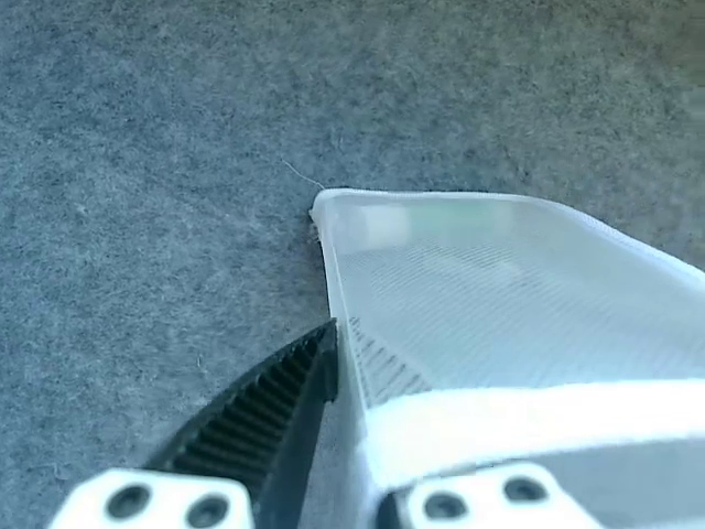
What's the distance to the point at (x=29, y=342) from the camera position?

239mm

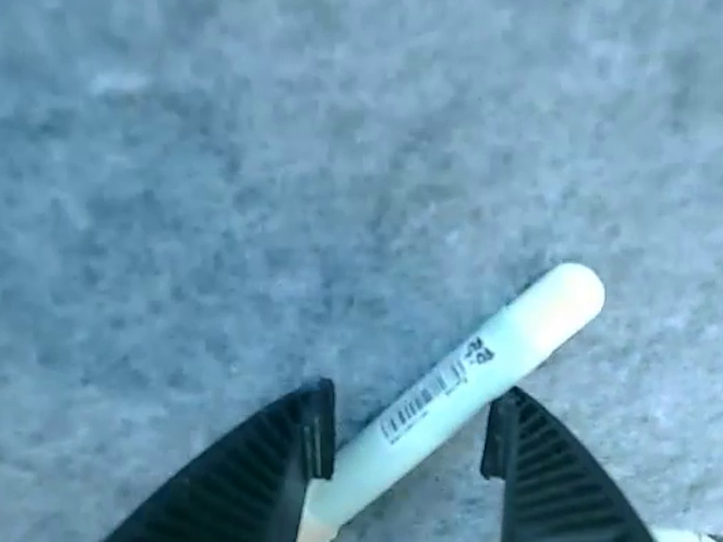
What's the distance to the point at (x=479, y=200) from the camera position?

112mm

